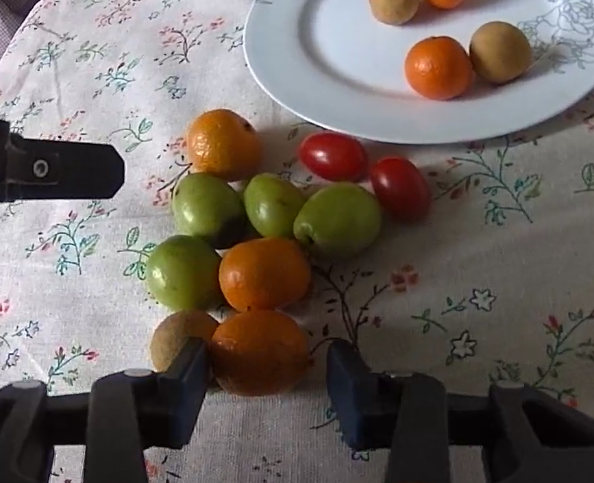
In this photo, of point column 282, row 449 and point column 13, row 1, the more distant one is point column 13, row 1.
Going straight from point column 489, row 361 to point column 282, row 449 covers 2.9 inches.
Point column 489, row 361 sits 6.2 inches from the camera.
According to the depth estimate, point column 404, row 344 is 6.7 inches from the camera.
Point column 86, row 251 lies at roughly 9.3 inches from the camera.
